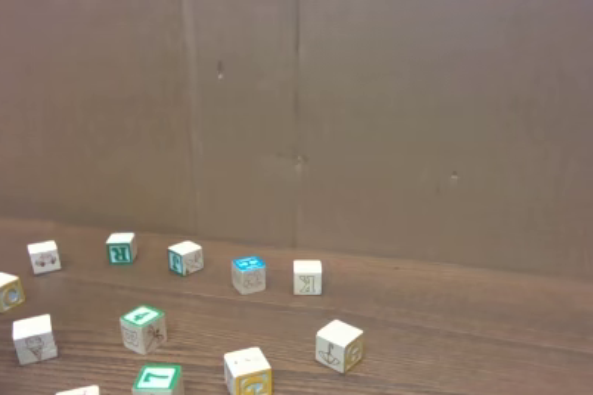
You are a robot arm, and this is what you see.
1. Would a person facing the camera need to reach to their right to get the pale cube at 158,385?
Yes.
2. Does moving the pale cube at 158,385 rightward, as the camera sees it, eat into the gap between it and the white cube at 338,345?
Yes.
